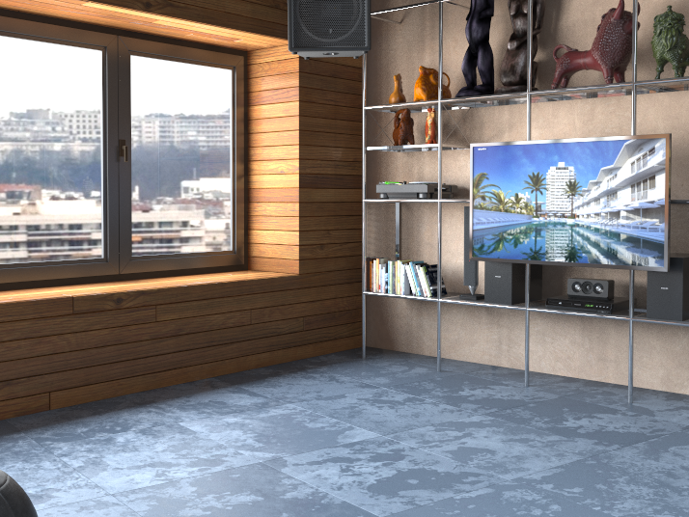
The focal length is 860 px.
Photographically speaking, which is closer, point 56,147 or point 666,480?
point 666,480

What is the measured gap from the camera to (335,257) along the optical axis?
5547 millimetres

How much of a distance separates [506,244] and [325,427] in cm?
145

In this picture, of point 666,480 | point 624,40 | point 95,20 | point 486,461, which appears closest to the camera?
point 666,480

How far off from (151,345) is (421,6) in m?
2.46

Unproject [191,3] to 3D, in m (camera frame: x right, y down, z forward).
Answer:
(-0.82, -1.38, 4.55)

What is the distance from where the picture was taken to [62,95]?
4.51 metres

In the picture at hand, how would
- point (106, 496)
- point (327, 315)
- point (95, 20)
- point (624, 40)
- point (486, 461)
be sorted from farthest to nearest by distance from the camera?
point (327, 315)
point (95, 20)
point (624, 40)
point (486, 461)
point (106, 496)

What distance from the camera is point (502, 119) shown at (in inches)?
199

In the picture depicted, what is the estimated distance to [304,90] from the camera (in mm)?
5244

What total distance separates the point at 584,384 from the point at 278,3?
2.79 m

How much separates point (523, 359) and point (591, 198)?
123cm

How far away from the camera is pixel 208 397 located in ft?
14.1

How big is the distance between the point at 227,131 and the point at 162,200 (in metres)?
0.67

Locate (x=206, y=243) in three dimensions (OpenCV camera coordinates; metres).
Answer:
(-0.86, -0.09, 5.33)

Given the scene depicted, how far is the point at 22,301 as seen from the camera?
3.90m

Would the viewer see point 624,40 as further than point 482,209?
No

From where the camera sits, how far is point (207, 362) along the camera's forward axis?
4.76m

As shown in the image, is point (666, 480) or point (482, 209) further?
point (482, 209)

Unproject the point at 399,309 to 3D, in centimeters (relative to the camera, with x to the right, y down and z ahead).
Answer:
(36, 33, 562)

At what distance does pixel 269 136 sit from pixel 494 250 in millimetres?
1677

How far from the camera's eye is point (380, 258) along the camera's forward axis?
17.4ft

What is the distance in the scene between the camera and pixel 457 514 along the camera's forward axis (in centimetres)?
276
